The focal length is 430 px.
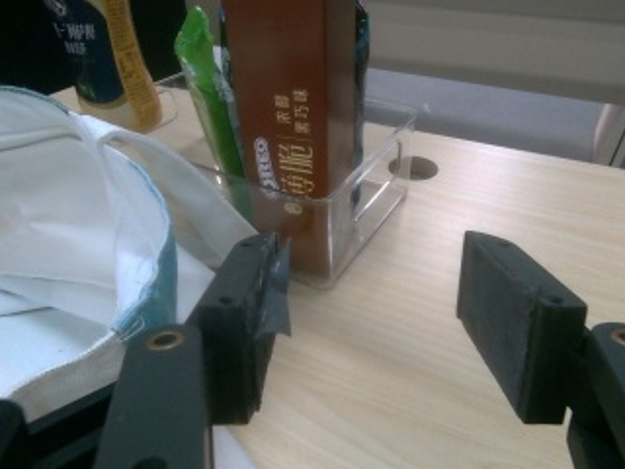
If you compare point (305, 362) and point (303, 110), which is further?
point (305, 362)

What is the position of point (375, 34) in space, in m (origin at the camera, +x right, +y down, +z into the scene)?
(0.227, -0.711, 1.498)

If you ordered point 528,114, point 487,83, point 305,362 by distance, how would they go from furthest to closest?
point 528,114
point 487,83
point 305,362

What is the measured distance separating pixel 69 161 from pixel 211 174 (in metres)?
0.08

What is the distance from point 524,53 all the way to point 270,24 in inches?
54.35

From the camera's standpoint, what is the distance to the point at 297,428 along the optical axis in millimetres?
223

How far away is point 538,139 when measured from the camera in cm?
175.2

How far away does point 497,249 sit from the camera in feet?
0.29

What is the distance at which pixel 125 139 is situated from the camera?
0.19 meters

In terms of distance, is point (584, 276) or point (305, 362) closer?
point (305, 362)

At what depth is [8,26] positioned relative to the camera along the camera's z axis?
3.776ft

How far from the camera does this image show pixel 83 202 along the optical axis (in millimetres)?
292

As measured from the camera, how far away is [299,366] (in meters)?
0.25

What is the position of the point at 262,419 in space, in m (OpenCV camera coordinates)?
(-0.026, 0.099, 0.229)

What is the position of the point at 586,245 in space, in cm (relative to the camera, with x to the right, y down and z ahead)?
(21.5, 0.8, 32.2)

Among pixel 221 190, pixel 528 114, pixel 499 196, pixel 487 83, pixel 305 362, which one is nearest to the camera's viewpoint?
pixel 305 362

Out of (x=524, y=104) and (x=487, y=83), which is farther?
(x=524, y=104)

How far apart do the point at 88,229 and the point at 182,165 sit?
14.3 cm

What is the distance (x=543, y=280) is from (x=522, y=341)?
12 mm

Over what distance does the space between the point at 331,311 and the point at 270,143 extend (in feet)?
0.38

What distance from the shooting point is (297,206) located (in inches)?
10.33

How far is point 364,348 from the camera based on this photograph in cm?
26.0

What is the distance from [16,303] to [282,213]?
0.634 ft
